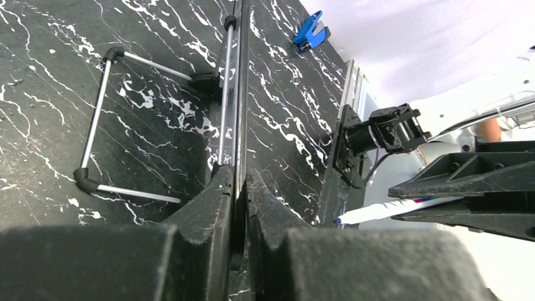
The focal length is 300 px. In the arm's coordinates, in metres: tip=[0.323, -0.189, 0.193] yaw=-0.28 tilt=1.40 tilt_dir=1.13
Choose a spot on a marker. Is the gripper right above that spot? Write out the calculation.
Marker: pixel (378, 210)
Spot straight below the gripper: (103, 221)
Offset right in the picture ≈ 0.103 m
Offset up in the picture ≈ -0.008 m (as if seen from straight overhead; perspective puts the point's pixel above the landing spot)
Picture right, in the arm's axes = (cos(yaw), sin(yaw)) = (cos(-0.28), sin(-0.28)) = (0.961, -0.276)
Picture up, in the arm's axes = (-sin(yaw), cos(yaw)) = (0.276, 0.961)
Move = offset right * picture right + offset up * picture up = 0.103 * (0.961, -0.276) + (-0.008) * (0.276, 0.961) = (0.097, -0.036) m
New position = tip + move = (0.323, -0.189) + (0.097, -0.036) = (0.420, -0.225) m
Distance to move = sqrt(0.097^2 + (-0.036)^2) = 0.103 m
Lined up (within 0.02 m)? 0.103 >= 0.02, so no
